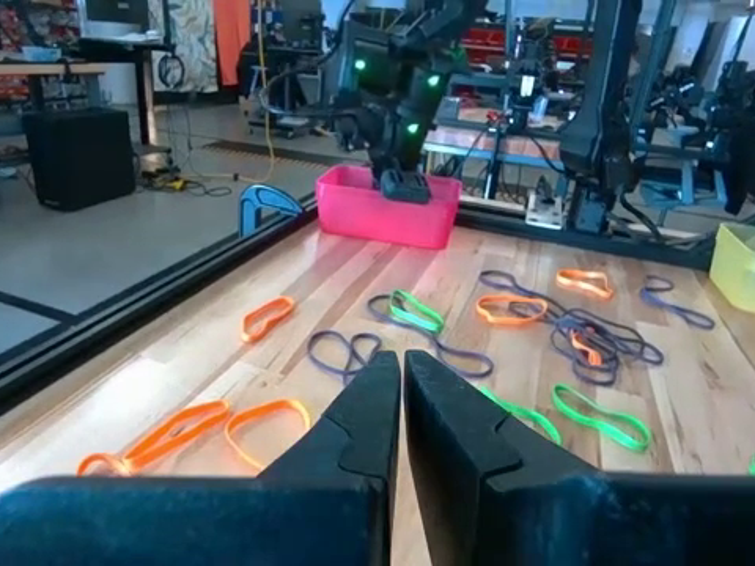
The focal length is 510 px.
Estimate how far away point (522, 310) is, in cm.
51.1
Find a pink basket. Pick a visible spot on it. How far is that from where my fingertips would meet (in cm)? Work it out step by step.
Where the fingertips would meet: pixel (406, 376), depth ≈ 11.0 cm
Pink basket: pixel (357, 214), depth ≈ 64.7 cm
Ahead = object depth - fingertip depth = 64.7 - 11.0 = 53.7 cm
Right of the fingertips ≈ -1.1 cm
Down from the fingertips ≈ -11.1 cm
Straight-line distance = √(ahead² + right² + down²) = √(53.7² + (-1.1)² + (-11.1)²) = 54.8 cm
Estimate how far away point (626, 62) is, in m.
0.605
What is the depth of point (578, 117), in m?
0.656
